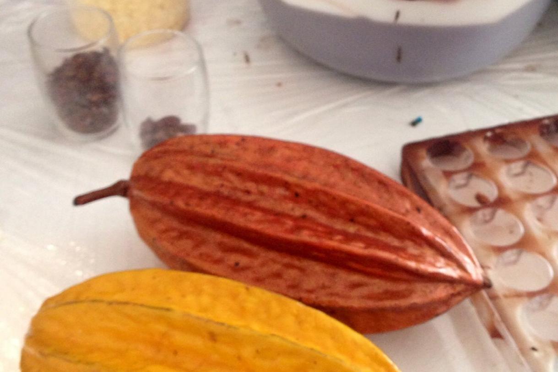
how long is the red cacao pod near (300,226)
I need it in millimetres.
about 197 millimetres
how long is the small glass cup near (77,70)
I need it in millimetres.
about 79 millimetres
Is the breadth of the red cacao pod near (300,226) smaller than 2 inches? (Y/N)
N
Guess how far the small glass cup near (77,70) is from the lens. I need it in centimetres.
about 57 centimetres
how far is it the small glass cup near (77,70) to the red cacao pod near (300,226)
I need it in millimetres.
about 192 millimetres
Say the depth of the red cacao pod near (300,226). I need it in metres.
about 0.45 metres
